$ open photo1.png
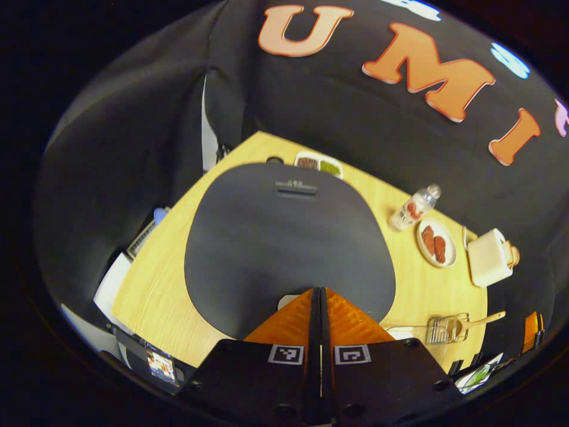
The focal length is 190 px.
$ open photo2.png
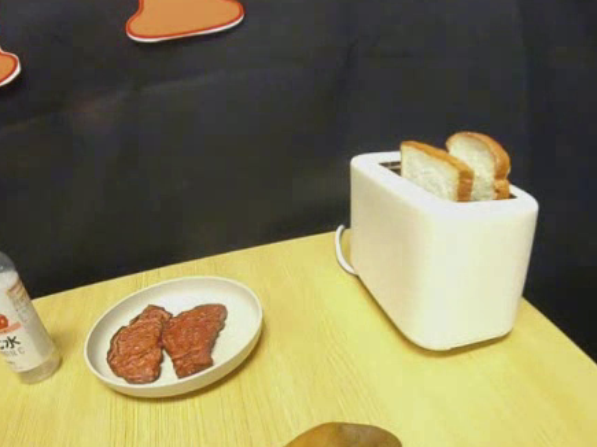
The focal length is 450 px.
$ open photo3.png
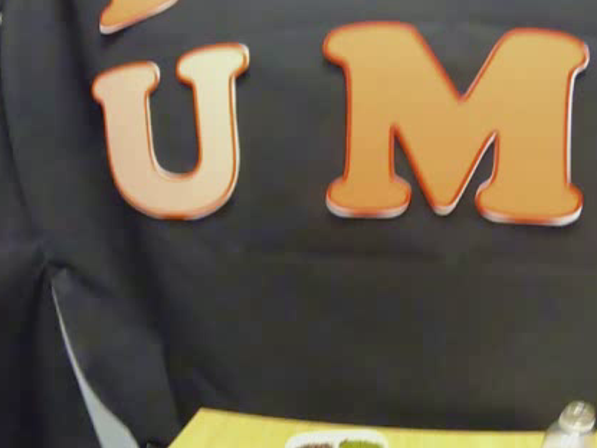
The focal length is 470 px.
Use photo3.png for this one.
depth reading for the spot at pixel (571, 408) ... 386 mm
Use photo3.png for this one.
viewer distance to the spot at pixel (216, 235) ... 734 mm
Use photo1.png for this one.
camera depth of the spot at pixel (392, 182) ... 635 mm
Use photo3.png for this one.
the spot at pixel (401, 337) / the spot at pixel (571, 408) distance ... 308 mm
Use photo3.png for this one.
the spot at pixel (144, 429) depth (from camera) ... 1013 mm
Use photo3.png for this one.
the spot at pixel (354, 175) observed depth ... 627 mm
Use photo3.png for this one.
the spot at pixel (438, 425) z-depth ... 682 mm
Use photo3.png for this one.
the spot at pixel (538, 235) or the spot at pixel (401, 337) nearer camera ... the spot at pixel (538, 235)
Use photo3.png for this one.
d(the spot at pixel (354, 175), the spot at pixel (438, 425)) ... 491 mm
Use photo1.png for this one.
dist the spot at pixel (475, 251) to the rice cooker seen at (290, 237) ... 797 mm
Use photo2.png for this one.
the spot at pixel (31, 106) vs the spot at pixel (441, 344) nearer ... the spot at pixel (441, 344)
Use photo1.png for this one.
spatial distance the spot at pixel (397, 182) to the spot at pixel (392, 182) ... 22 mm
